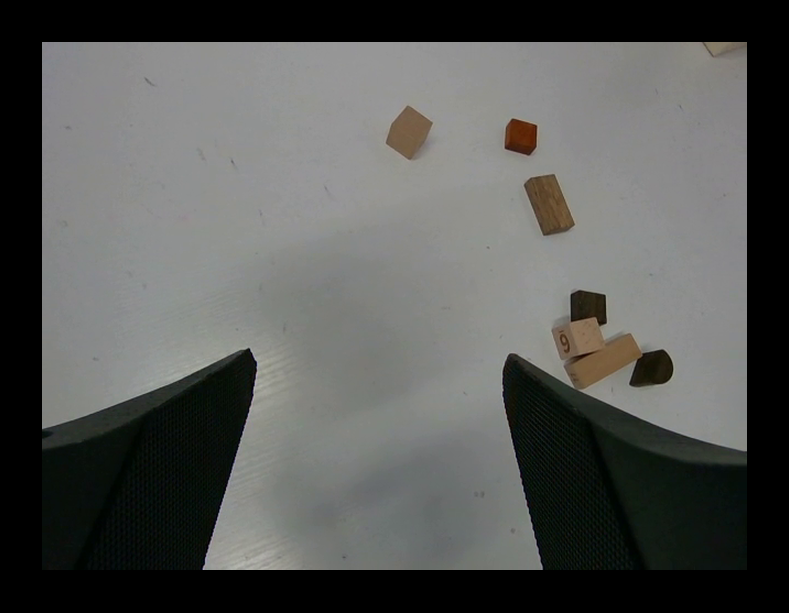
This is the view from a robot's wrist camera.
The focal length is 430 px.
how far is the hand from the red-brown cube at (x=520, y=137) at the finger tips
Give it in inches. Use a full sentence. Measured at the fingertips, my distance to the red-brown cube at (x=520, y=137) is 15.1 inches.
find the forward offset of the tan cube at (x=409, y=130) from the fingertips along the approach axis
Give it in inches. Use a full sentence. The forward offset of the tan cube at (x=409, y=130) from the gripper's fingertips along the approach axis is 12.1 inches.
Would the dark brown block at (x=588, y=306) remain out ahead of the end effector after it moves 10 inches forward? No.
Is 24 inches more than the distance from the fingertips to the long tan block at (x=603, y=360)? Yes.
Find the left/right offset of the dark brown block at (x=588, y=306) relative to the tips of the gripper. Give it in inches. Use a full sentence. The side offset from the fingertips to the dark brown block at (x=588, y=306) works out to 7.5 inches to the right.
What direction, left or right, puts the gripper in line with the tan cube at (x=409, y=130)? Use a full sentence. From the hand's current position, the tan cube at (x=409, y=130) is to the right.
